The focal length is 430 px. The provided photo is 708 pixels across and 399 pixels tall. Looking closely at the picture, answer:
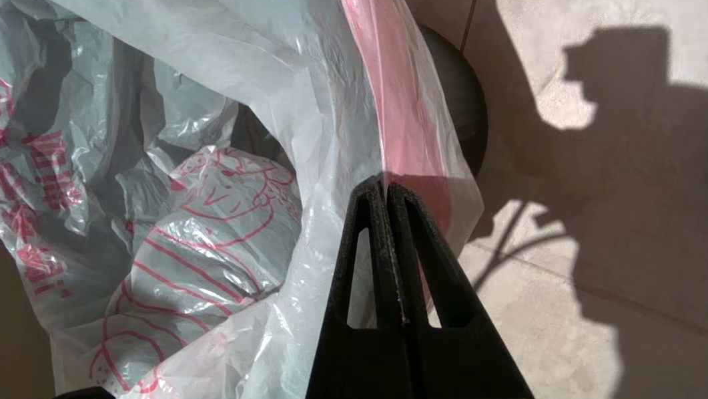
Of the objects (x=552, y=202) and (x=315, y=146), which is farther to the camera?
(x=552, y=202)

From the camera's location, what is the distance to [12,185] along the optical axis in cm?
23.0

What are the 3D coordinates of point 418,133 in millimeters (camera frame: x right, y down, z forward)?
(20, -20, 134)

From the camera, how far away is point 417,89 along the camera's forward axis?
13.6 centimetres

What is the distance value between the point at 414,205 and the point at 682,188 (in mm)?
296

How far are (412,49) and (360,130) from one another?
31mm

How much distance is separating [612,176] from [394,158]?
276 mm

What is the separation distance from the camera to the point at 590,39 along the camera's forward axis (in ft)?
1.037

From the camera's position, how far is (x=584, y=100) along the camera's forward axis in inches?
12.90

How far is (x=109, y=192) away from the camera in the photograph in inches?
10.31

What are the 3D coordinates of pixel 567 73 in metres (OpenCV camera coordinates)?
(0.163, -0.095, 0.329)

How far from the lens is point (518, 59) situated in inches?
13.53

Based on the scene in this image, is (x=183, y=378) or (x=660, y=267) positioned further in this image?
(x=660, y=267)

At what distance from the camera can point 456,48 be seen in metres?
0.363

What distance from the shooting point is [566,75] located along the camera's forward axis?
1.081ft

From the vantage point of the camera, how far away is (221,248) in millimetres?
246

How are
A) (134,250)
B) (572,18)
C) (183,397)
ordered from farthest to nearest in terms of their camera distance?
(572,18) > (134,250) > (183,397)

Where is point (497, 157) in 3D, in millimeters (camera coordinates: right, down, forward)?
(123, -36, 369)

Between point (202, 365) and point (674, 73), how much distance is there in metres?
0.346

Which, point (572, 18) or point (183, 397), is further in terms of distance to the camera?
point (572, 18)

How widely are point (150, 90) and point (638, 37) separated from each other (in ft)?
1.095

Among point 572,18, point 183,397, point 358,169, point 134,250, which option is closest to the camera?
point 358,169

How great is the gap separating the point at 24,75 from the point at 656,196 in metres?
0.416
